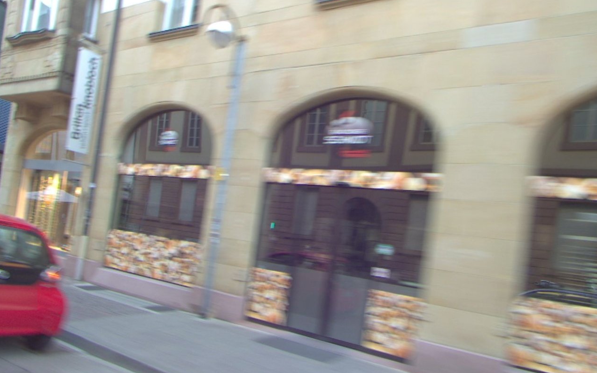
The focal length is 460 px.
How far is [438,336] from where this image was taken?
562 centimetres

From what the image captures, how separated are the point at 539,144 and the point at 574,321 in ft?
6.52

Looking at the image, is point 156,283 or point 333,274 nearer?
point 333,274

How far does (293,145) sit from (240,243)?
3.87 meters

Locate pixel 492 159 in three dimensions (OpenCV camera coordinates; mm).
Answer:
(2364, -311, 5694)

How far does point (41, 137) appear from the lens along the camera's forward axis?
1236cm

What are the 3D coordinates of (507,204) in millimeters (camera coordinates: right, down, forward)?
(2487, 205, 5503)

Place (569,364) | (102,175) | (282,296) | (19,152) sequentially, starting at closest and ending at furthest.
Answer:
(569,364), (282,296), (102,175), (19,152)

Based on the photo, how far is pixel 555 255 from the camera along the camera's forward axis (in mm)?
10428

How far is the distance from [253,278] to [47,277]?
10.8 ft

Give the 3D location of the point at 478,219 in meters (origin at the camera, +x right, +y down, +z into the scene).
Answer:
(2.21, 0.39, 5.65)

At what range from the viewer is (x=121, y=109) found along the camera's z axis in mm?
10186

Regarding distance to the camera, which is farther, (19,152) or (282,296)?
(19,152)

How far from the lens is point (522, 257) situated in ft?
17.6

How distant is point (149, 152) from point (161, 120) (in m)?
1.59

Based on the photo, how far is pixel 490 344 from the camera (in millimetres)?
5302

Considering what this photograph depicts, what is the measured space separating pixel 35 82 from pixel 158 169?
4090mm

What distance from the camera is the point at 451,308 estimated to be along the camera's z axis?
18.5 ft

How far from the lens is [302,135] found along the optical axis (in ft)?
33.1

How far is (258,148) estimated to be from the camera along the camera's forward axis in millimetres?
7836

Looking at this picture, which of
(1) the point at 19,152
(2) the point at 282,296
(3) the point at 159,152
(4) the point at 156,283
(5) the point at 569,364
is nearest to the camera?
(5) the point at 569,364

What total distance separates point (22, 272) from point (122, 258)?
178 inches
